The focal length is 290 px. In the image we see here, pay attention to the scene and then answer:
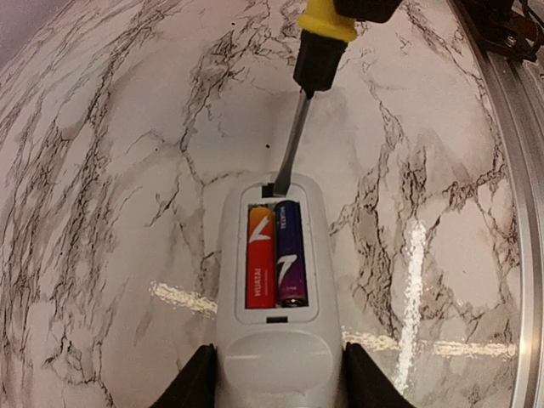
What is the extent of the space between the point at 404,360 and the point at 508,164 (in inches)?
5.29

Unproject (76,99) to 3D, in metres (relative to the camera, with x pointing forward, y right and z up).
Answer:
(0.210, -0.188, 0.104)

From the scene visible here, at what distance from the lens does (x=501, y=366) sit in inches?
3.75

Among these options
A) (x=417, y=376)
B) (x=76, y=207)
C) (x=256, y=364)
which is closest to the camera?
(x=256, y=364)

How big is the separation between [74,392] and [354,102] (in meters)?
0.238

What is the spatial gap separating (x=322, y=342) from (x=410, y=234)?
0.250 ft

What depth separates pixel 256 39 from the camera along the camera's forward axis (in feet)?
0.680

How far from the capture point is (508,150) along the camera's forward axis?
0.143m

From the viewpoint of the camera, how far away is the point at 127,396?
0.108 m

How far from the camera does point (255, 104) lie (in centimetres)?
17.3

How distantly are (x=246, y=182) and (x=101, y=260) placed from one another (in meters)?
0.095

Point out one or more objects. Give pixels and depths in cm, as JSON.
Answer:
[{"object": "remote control", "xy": [276, 357], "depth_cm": 7.9}]

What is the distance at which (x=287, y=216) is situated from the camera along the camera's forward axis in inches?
4.43

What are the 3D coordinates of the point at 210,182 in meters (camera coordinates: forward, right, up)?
(0.153, -0.036, 0.015)

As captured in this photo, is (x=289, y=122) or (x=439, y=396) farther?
(x=289, y=122)

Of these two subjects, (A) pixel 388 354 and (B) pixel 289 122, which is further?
(B) pixel 289 122

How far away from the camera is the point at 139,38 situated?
9.36 inches

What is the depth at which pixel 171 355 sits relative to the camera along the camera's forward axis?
117 mm
